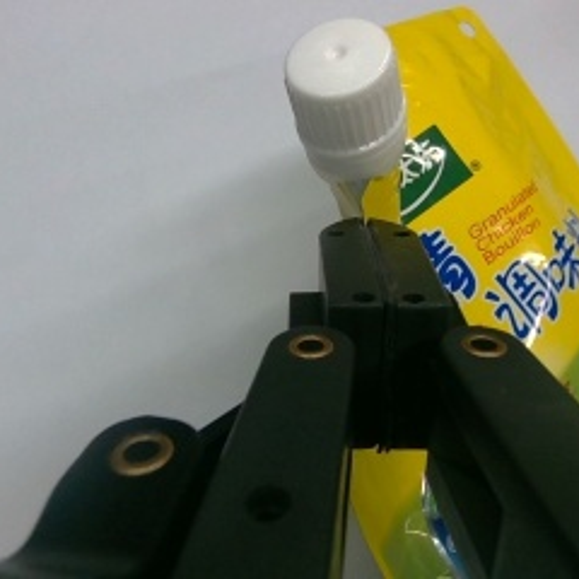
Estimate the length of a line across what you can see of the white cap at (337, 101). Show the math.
True size ≈ 2.3 cm
Endpoints: (295, 110), (399, 90)
Apparent size = √((399 − 295)² + (110 − 90)²) = 106 px
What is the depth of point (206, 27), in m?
0.29
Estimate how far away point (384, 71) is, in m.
0.11
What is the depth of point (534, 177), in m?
0.16
